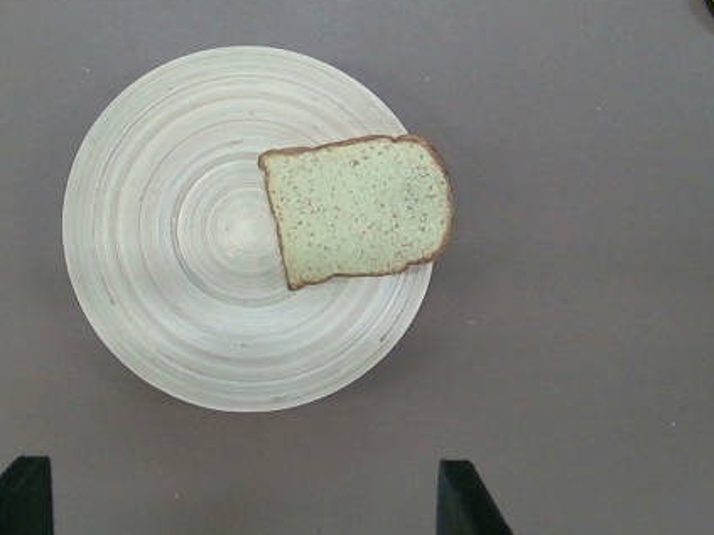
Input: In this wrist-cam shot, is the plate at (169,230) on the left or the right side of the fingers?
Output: left
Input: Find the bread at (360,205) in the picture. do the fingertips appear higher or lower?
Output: lower
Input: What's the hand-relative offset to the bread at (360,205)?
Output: right 6.5cm, up 4.7cm, forward 35.0cm
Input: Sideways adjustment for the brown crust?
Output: right 10.0cm
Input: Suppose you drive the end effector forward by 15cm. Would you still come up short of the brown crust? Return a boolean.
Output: true
